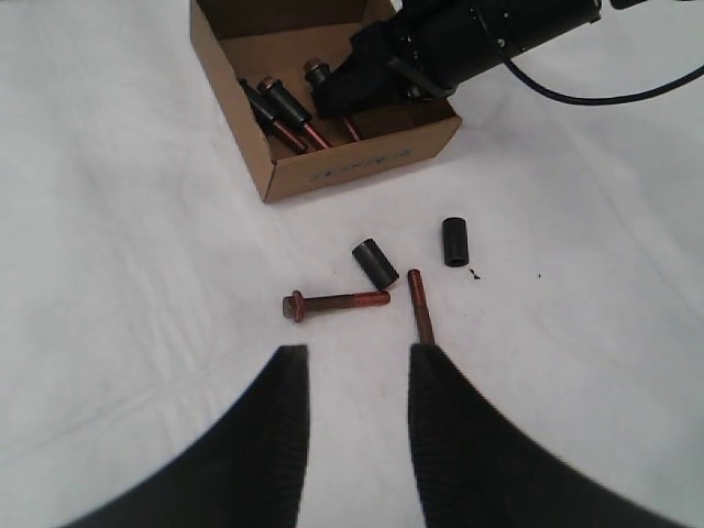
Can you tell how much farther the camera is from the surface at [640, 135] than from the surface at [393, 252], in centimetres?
12.9 centimetres
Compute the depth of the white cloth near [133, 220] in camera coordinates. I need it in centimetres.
34.4 centimetres
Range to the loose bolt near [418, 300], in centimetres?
37.1 centimetres
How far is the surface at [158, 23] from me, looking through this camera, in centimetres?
41.1 centimetres
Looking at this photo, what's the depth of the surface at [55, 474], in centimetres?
28.4 centimetres
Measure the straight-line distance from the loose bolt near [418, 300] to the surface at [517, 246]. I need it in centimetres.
10.6 centimetres
